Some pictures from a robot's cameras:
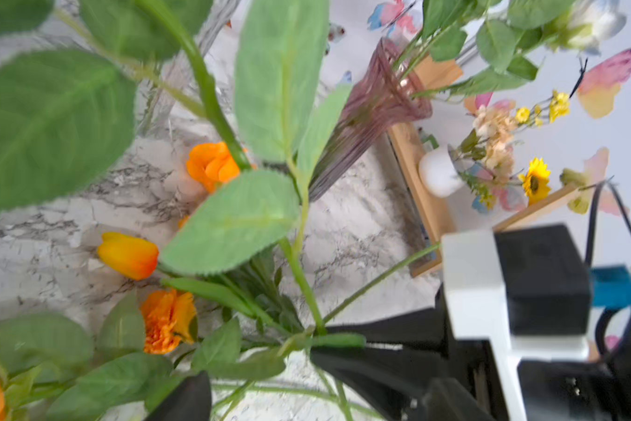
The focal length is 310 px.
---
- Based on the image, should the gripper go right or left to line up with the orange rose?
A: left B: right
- A: left
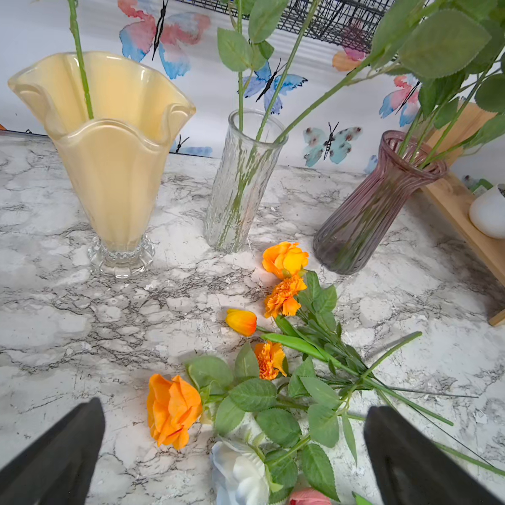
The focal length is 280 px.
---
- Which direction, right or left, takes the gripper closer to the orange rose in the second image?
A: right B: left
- B: left
